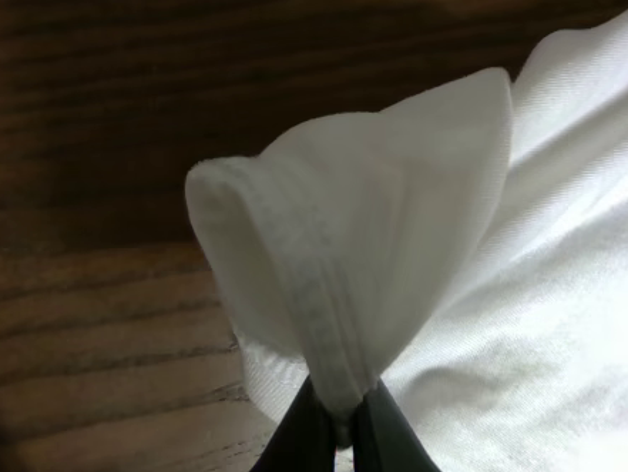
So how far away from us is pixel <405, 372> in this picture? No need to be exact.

The camera is 13 centimetres from pixel <405, 372>.

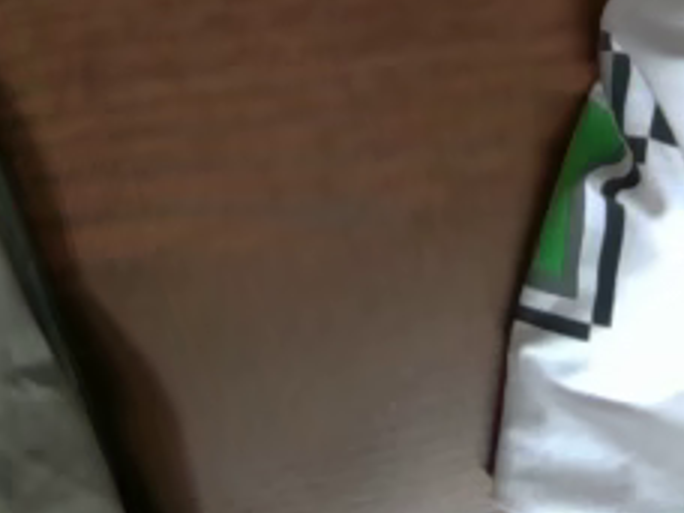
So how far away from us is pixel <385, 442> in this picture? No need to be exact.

The camera is 35 centimetres from pixel <385, 442>.

